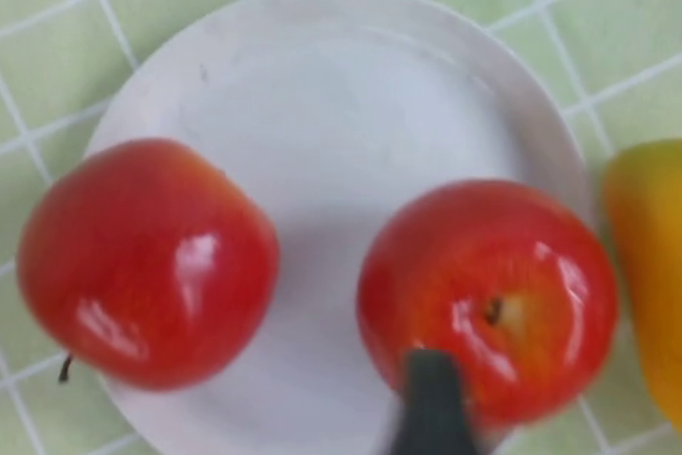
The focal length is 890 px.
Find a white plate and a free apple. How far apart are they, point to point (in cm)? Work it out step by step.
White plate: at (341, 99), depth ≈ 32.3 cm
Free apple: at (148, 257), depth ≈ 25.4 cm
Gap in the image plane ≈ 7.9 cm
Depth gap = 32.3 - 25.4 = 6.9 cm
Total distance = √(gap in the image plane² + depth gap²) = √(7.9² + 6.9²) = 10.5 cm
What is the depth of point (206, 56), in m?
0.322
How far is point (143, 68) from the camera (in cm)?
31.4
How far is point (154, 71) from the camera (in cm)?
31.7
